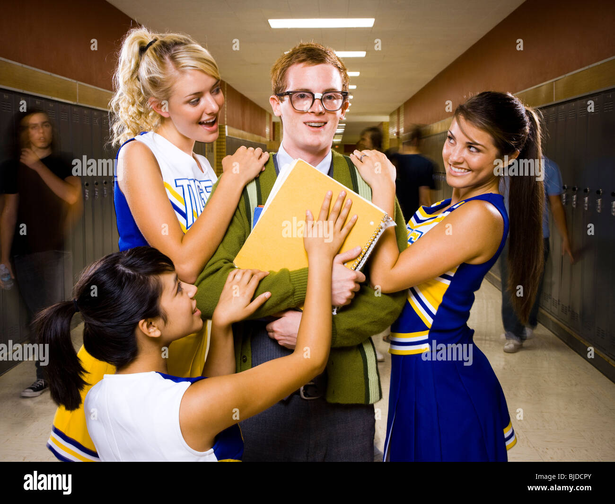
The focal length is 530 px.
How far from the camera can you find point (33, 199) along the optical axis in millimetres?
3617

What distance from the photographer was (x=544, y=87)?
16.6ft

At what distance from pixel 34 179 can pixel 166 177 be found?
2621mm

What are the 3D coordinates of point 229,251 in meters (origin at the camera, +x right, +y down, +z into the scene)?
(-0.19, 0.00, 1.27)

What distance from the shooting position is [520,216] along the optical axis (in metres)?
1.64

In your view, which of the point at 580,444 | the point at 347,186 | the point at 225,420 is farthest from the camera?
the point at 580,444

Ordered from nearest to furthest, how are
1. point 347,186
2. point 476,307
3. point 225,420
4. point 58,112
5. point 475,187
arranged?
point 225,420, point 347,186, point 475,187, point 58,112, point 476,307

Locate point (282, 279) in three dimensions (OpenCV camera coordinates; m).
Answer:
(-0.06, 0.06, 1.19)

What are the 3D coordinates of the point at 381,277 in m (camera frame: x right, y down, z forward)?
(0.18, 0.06, 1.28)

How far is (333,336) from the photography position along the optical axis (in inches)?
48.8

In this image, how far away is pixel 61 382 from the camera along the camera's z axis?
122 cm

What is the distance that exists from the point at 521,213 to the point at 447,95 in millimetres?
8536

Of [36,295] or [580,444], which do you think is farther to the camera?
[36,295]

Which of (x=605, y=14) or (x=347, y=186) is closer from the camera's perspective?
(x=347, y=186)

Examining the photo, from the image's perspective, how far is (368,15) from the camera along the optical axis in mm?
6082

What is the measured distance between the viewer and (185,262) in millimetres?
1254

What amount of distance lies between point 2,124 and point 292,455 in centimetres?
335

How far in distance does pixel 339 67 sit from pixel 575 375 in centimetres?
332

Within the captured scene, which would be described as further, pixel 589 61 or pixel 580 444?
pixel 589 61

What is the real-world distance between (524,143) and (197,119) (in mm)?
978

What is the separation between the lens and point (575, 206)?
4293 millimetres

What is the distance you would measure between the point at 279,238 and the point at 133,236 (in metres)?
0.50

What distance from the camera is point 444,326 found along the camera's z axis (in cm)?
145
